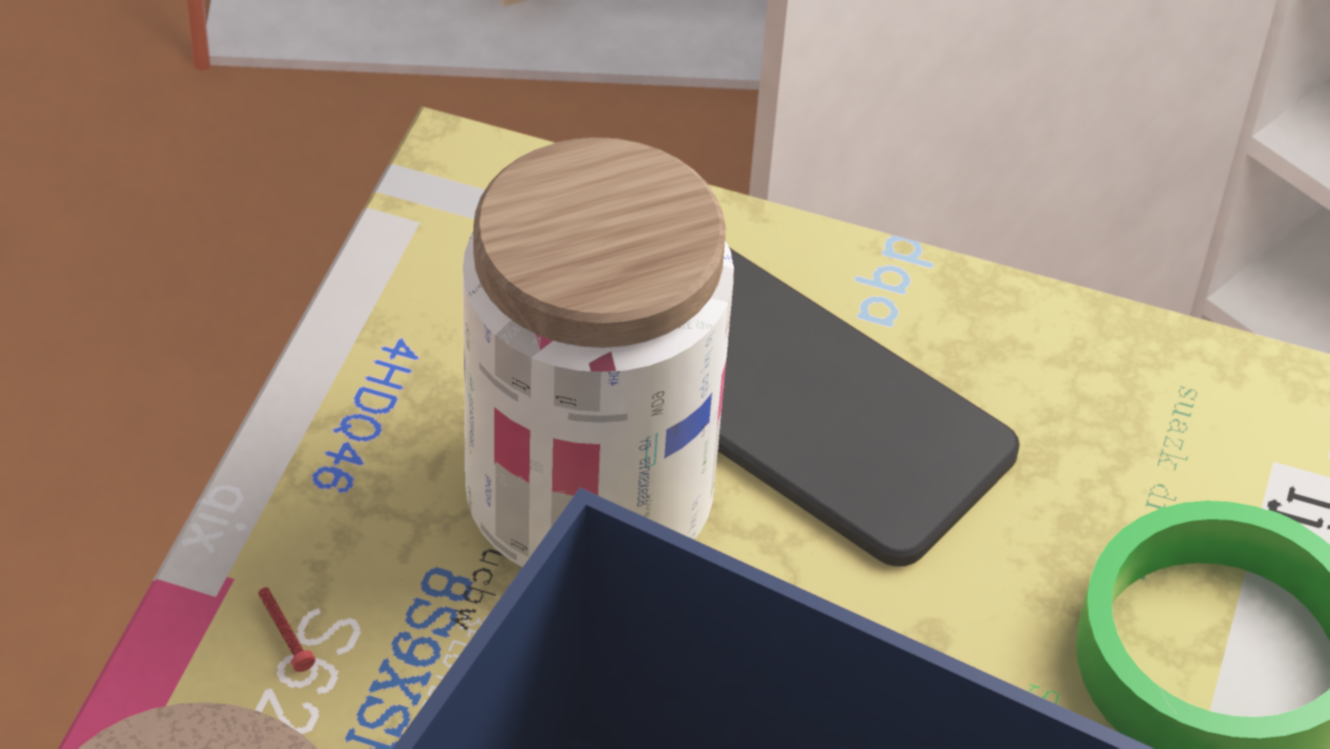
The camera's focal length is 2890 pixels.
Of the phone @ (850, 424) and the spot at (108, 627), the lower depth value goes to the phone @ (850, 424).
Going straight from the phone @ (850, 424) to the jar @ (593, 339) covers 6.2 inches.
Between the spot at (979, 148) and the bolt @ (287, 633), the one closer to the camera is the bolt @ (287, 633).
